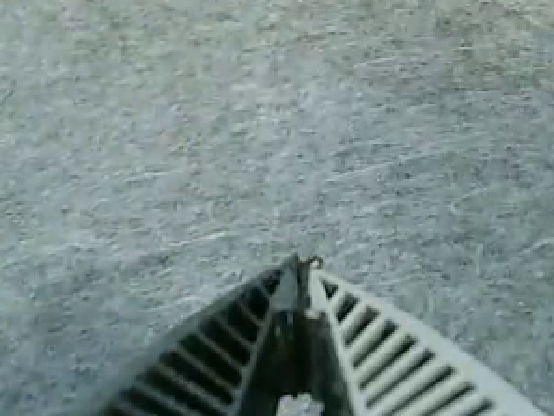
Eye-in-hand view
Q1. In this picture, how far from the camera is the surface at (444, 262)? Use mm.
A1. ~216 millimetres.

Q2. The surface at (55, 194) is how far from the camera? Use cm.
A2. ~24.1 centimetres.

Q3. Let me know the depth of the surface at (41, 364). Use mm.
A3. ~211 millimetres.

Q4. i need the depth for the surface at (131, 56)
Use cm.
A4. ~27.0 centimetres.

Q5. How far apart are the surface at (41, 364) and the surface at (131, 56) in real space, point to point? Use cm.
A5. ~10.4 centimetres.

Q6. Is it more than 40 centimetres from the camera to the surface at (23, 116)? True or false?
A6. False.

